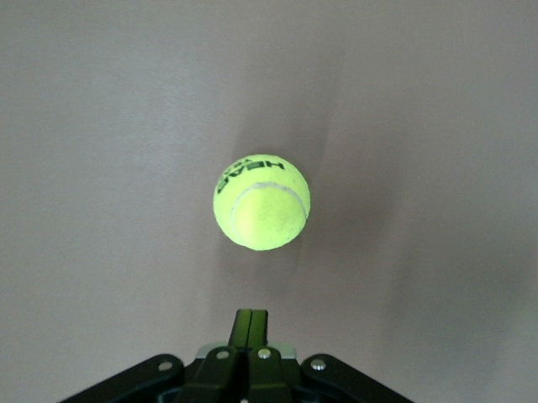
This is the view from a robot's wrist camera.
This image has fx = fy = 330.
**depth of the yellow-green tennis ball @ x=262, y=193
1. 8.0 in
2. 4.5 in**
1. 8.0 in

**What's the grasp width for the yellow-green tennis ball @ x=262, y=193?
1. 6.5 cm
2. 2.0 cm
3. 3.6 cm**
1. 6.5 cm

